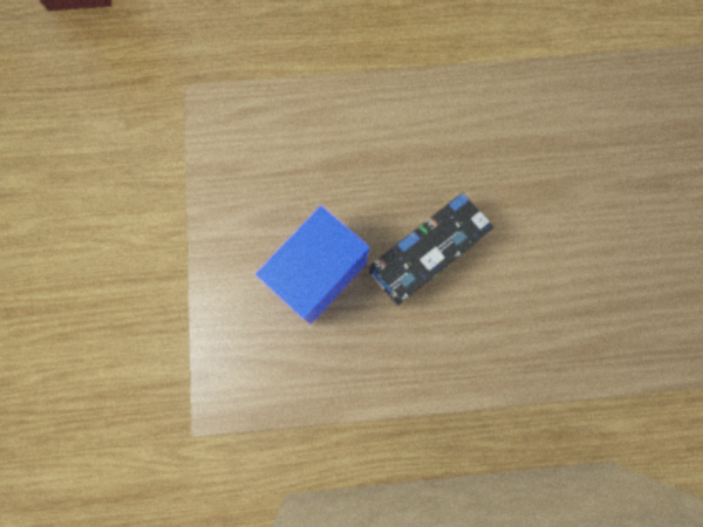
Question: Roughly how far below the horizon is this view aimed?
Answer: 79 degrees.

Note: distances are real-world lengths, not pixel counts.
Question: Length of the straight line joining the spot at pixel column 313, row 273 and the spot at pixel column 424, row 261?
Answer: 0.15 m.

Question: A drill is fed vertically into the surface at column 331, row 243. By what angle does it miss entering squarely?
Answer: 0 degrees.

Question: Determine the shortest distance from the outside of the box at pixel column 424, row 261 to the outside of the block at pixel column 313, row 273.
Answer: 0.01 m.

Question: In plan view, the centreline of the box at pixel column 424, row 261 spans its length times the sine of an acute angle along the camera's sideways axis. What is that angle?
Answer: 49 degrees.

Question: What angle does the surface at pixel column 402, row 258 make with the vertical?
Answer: 90 degrees.

